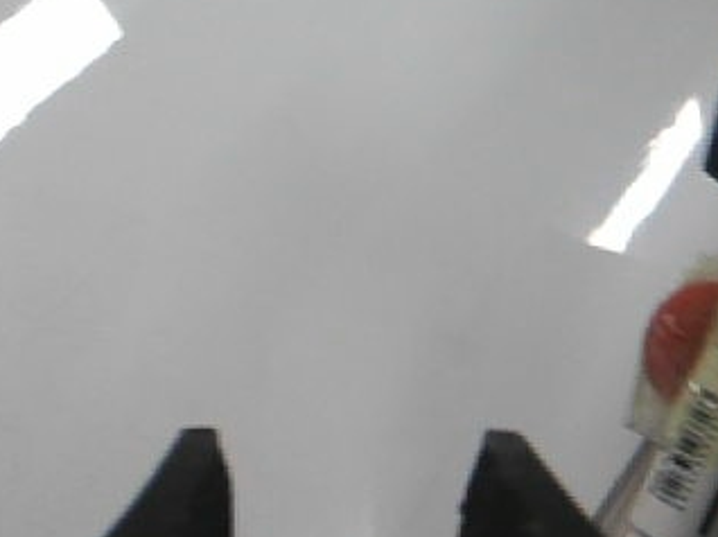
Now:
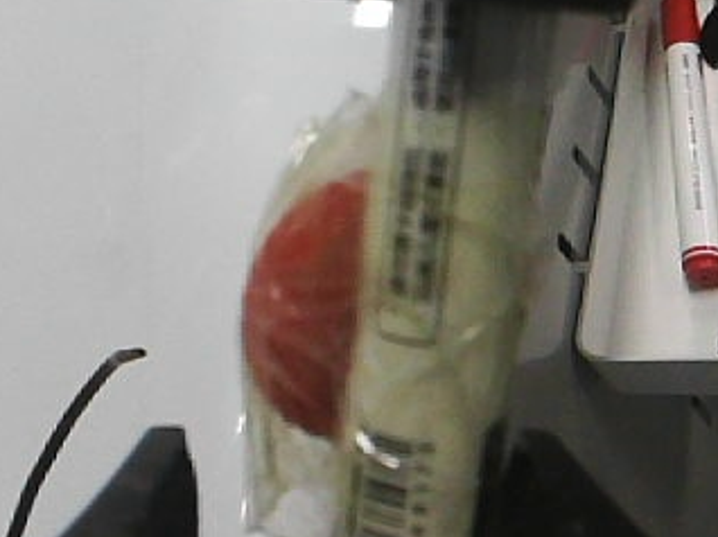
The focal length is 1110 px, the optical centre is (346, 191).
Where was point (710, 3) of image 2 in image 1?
out of view
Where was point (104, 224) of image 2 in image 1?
[460, 335]
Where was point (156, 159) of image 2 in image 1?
[505, 305]
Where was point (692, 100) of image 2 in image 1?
out of view
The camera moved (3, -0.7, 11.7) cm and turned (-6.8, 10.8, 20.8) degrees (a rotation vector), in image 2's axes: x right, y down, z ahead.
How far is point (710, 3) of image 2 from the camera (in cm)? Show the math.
Same point in image 1: out of view, so can't triangulate
Depth by eye ≈ 47.9 cm
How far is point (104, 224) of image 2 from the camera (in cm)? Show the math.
Same point in image 1: (460, 335)
Lens distortion: small
With the camera's turn undone = (460, 335) rotated by (6.8, -10.8, -20.8) degrees = (274, 193)
Shift in x = 274 - 104 = 170 px
Pixels from centre = 274 - 346 = -72 px
Depth = (focal length × move right - pixels from centre × move ahead) / shift = (1110 × 3 - (-72) × 11.7) / 170 = (3330 - (-842.4)) / 170 = 4172.4 / 170 = 24.5 cm
